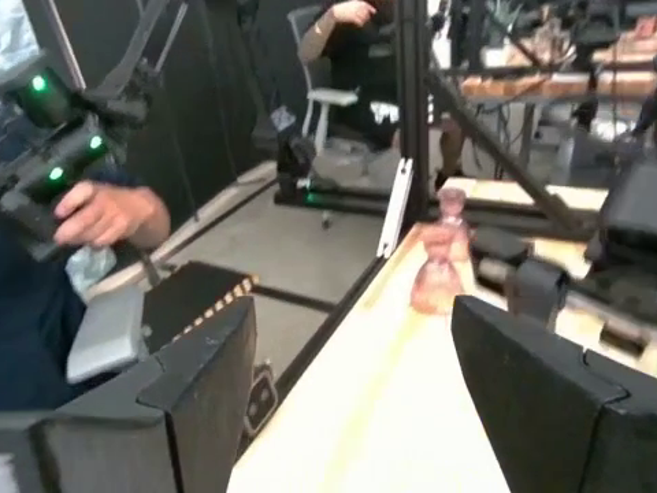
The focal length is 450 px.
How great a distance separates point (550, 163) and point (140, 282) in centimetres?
222.4

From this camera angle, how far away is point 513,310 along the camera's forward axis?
10.02 inches

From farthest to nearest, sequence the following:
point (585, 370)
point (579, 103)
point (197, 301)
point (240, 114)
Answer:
point (240, 114) > point (197, 301) > point (579, 103) > point (585, 370)

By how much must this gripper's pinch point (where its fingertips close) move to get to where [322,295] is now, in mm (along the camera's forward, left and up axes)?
(1900, 37, -200)

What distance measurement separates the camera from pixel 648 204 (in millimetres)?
199

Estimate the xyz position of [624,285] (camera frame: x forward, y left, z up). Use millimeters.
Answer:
(229, -152, -20)

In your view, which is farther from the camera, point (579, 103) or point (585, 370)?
point (579, 103)

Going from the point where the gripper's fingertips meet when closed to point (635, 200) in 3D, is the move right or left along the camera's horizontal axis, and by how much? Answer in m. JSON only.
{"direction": "right", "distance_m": 0.130}

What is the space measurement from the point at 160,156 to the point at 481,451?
252.0 cm

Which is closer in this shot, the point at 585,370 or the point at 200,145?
the point at 585,370

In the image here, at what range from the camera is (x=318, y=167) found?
2.674ft

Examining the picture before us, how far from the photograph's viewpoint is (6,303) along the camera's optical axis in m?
0.552

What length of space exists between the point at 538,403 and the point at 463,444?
13.33 inches

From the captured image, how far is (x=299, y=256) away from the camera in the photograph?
233.0 cm

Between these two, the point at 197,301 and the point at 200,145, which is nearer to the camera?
the point at 197,301

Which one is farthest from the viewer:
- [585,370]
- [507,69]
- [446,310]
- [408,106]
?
[507,69]

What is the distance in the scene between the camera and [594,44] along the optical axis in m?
1.241

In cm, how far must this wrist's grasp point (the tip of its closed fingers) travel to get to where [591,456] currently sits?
5.6

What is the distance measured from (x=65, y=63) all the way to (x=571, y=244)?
2.102 meters

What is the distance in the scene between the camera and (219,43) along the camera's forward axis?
285.0cm

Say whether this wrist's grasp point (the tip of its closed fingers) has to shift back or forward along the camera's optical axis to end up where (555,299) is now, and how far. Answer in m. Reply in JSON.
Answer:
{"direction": "forward", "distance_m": 0.129}

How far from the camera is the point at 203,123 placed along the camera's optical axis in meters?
2.818

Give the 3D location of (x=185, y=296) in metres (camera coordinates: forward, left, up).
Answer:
(2.061, 0.664, -0.231)

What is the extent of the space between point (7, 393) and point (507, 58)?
1742 millimetres

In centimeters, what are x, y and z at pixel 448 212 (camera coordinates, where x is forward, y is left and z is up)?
(59.6, -15.9, 4.5)

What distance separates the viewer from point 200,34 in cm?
269.0

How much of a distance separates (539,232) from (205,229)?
2.372 meters
